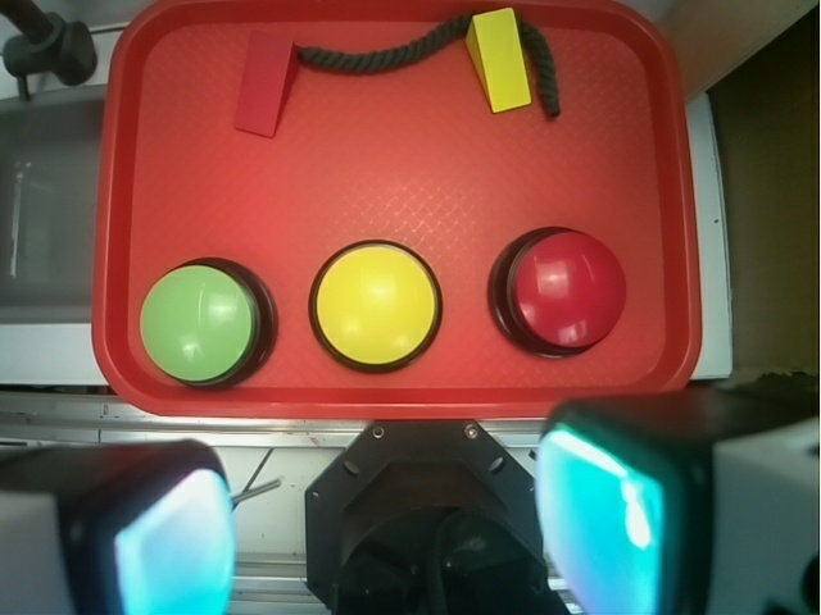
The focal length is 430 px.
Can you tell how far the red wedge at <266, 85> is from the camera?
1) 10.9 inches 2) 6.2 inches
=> 1)
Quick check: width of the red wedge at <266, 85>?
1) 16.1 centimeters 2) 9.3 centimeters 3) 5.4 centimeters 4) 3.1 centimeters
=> 4)
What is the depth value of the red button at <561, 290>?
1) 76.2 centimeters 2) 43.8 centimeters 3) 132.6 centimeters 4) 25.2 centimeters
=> 4)
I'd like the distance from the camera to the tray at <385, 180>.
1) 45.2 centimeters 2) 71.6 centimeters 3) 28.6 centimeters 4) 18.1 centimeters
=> 3)
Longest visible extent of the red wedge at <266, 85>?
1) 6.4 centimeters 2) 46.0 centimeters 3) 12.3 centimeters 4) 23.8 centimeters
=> 1)
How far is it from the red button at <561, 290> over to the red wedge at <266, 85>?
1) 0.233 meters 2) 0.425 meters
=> 1)
